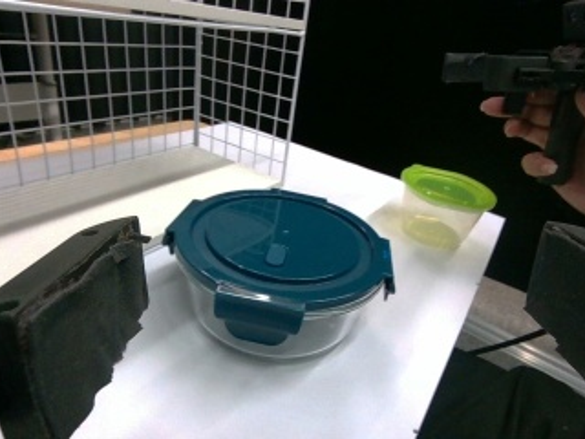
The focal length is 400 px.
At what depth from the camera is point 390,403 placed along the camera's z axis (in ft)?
0.818

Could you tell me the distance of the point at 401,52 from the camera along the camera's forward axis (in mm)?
1140

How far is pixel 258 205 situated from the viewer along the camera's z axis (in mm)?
316

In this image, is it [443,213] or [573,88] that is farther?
[443,213]

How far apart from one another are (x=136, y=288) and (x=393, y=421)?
0.208 metres

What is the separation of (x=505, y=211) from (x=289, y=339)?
3.595ft

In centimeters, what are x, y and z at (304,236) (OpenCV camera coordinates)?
(0.9, 1.2, 28.4)

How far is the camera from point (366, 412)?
0.242 meters

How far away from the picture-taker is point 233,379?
0.248m

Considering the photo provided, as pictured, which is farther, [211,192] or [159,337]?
[211,192]

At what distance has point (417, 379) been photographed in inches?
10.61

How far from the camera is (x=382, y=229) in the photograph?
0.461m

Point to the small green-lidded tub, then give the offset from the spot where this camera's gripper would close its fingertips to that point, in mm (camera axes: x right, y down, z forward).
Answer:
[445, 202], offset (145, -25, 292)

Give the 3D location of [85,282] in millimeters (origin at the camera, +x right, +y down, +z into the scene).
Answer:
(-36, 11, 69)

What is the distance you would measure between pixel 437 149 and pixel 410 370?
998 millimetres

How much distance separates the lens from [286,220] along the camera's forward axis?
301 mm

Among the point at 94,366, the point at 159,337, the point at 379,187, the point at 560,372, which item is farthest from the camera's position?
the point at 560,372

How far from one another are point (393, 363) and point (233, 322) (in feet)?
0.413
